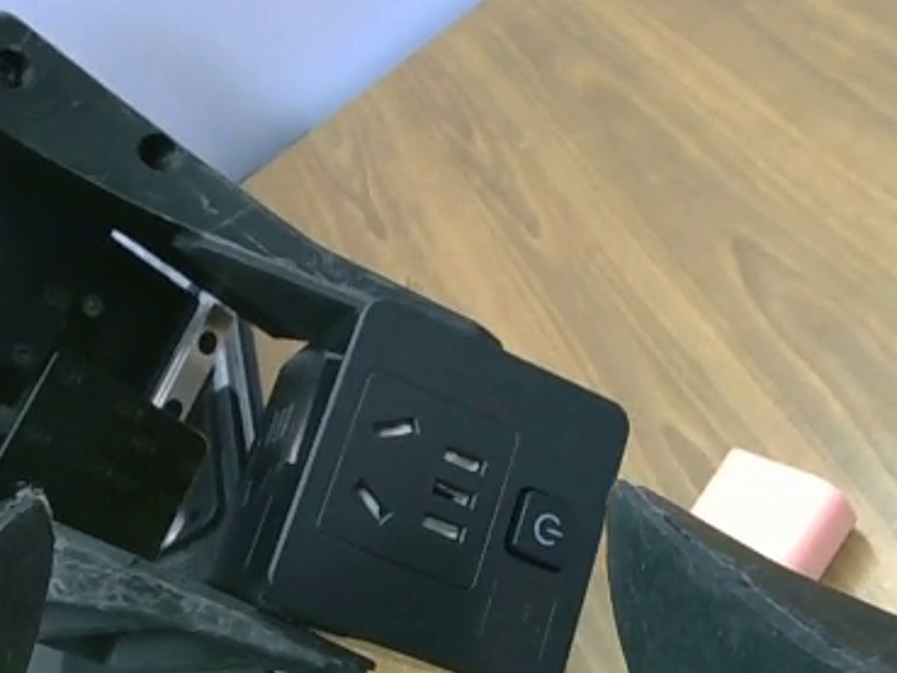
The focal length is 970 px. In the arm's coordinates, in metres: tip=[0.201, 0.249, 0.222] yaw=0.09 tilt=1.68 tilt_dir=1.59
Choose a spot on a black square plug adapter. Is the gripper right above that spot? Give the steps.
Black square plug adapter: at (429, 487)
Where the gripper would land: (417, 598)
Error right in the image ≈ 0.008 m
Error up in the image ≈ 0.016 m
Image right, in the arm's axes = (cos(yaw), sin(yaw)) = (cos(0.09), sin(0.09)) = (0.996, 0.090)
Image up, in the arm's axes = (-sin(yaw), cos(yaw)) = (-0.090, 0.996)
Move = error right × image right + error up × image up = 0.008 × (0.996, 0.090) + 0.016 × (-0.090, 0.996) = (0.007, 0.017) m
Target = tip + move = (0.201, 0.249) + (0.007, 0.017) = (0.208, 0.266) m
Distance to move = √(0.007² + 0.017²) = 0.018 m
Lined up (within 0.02 m)? 0.018 < 0.02, so yes
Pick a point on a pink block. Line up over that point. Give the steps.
Pink block: at (779, 511)
Where the gripper would land: (417, 598)
Error right in the image ≈ 0.053 m
Error up in the image ≈ 0.093 m
Image right, in the arm's axes = (cos(yaw), sin(yaw)) = (cos(0.09), sin(0.09)) = (0.996, 0.090)
Image up, in the arm's axes = (-sin(yaw), cos(yaw)) = (-0.090, 0.996)
Move = error right × image right + error up × image up = 0.053 × (0.996, 0.090) + 0.093 × (-0.090, 0.996) = (0.044, 0.097) m
Target = tip + move = (0.201, 0.249) + (0.044, 0.097) = (0.245, 0.346) m
Distance to move = √(0.044² + 0.097²) = 0.107 m
Lined up already (within 0.02 m)? 0.107 ≥ 0.02, so no
